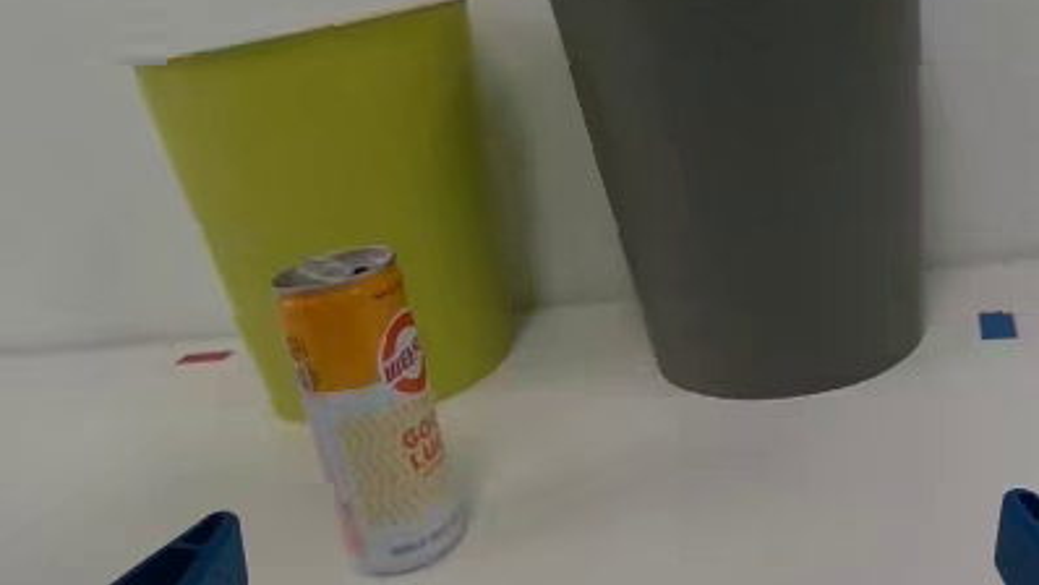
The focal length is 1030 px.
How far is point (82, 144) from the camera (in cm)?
78.0
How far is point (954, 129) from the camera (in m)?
0.66
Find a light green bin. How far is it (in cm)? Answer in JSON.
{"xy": [327, 165], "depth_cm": 55.1}
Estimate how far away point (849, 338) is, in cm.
52.9
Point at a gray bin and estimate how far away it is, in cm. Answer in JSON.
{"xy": [758, 181], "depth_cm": 49.5}
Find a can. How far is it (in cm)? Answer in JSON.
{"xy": [379, 421], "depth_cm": 41.8}
